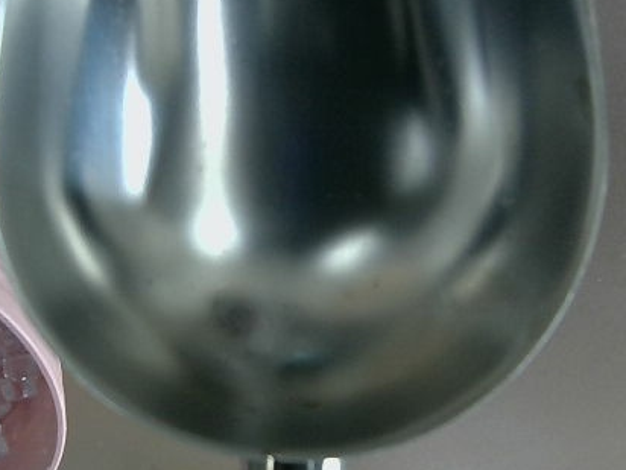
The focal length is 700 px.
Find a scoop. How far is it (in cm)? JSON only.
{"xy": [294, 148], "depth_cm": 13.7}
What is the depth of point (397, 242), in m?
0.14
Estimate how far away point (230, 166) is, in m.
0.14
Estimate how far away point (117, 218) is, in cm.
13.6
